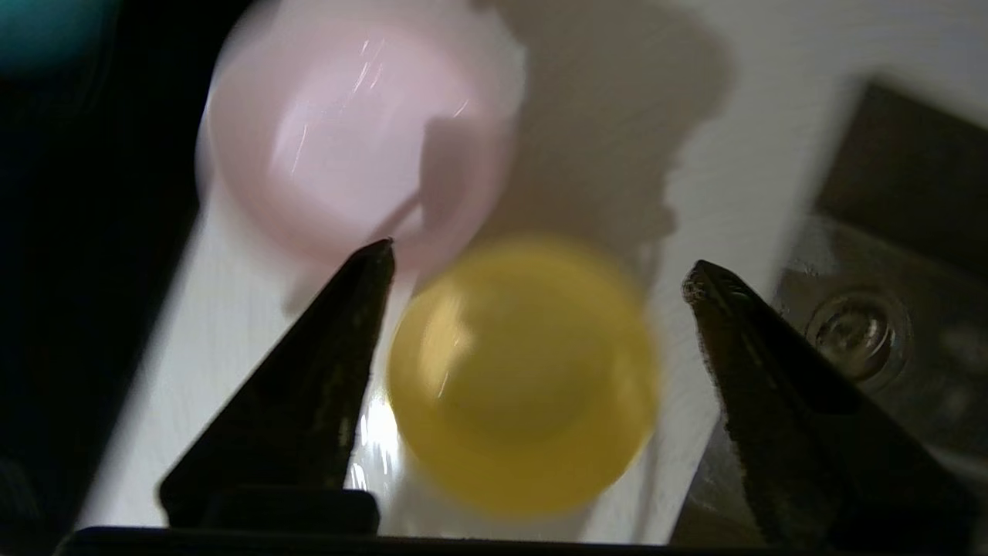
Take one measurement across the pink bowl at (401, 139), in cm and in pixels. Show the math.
Actual span: about 14.9 cm
Endpoints: (206, 109), (510, 157)
Apparent span = sqrt((510 - 206)^2 + (157 - 109)^2) = 308 px
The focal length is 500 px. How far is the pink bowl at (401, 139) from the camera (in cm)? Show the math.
Depth = focal length * actual span / apparent span = 500 * 14.9 / 308 = 24.2 cm
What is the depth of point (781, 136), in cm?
28.4
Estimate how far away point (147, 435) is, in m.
0.27
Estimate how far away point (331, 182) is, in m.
0.27
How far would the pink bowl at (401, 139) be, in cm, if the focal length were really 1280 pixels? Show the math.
Depth = focal length * actual span / apparent span = 1280 * 14.9 / 308 = 61.9 cm
